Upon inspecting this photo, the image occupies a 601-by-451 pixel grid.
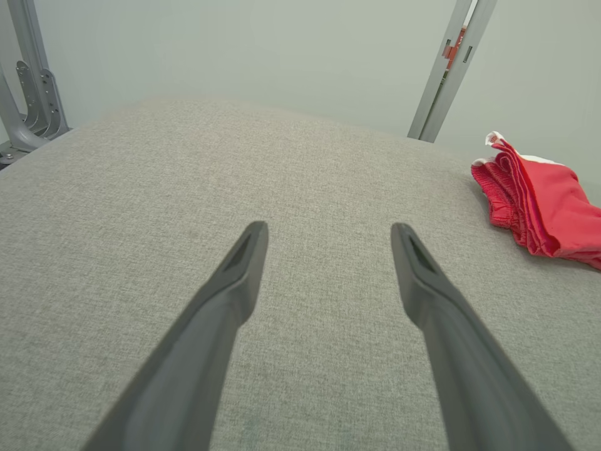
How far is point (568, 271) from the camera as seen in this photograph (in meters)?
0.263

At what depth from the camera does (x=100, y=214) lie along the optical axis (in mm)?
245

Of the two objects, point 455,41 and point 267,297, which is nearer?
point 267,297

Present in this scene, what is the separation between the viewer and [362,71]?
70.1 cm

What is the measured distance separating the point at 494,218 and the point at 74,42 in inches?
40.14

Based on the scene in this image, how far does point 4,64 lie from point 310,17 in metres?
0.799

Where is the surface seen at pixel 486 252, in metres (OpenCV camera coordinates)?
(0.170, 0.025, 0.266)

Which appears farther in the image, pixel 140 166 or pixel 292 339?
pixel 140 166

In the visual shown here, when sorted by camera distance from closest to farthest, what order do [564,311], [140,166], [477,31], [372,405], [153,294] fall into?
[372,405]
[153,294]
[564,311]
[140,166]
[477,31]

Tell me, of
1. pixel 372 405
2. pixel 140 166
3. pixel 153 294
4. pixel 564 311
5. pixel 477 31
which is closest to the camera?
pixel 372 405

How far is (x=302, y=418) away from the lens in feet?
0.548

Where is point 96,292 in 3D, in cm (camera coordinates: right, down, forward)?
(-12.8, 4.2, 19.8)

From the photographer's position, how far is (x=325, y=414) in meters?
0.169

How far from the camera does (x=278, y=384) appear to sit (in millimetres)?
176

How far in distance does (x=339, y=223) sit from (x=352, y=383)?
0.131 meters

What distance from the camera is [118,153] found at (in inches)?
12.47

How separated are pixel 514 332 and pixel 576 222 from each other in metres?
0.152

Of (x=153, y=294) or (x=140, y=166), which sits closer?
(x=153, y=294)

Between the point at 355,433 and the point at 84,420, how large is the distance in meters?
0.139

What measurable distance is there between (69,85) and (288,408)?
1047mm

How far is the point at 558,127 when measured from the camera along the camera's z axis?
27.80 inches

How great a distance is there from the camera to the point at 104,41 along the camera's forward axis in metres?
0.755

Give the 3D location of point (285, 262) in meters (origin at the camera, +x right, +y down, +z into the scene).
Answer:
(-0.011, 0.027, 0.231)
